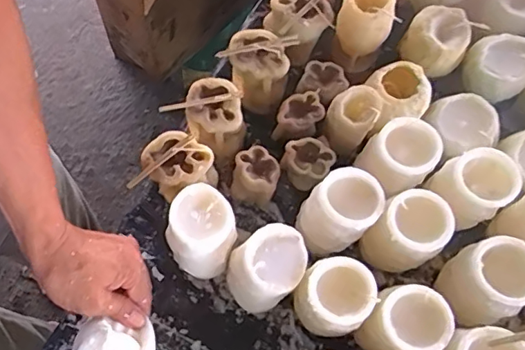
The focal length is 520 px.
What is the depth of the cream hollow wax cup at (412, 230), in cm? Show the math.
Edges: (439, 196), (381, 271)
Real size ≈ 9.4 cm
Apparent size = √((439 - 381)² + (271 - 196)²) = 95 px
Distance = focal length × real size / apparent size = 520 × 9.4 / 95 = 51.5 cm
